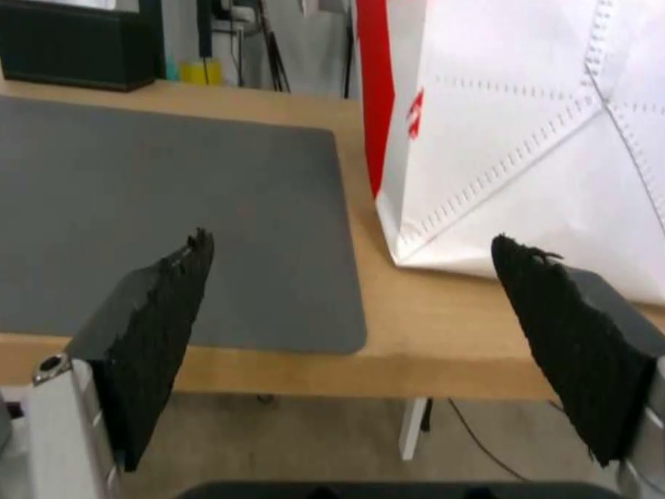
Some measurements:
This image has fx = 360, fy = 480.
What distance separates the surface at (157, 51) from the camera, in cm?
71.8 cm
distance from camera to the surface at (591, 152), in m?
0.187 m
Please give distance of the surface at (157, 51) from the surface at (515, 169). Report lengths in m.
0.745 m
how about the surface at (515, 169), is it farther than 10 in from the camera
No
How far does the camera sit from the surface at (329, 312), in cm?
18.9 cm
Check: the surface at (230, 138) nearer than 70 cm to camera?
Yes
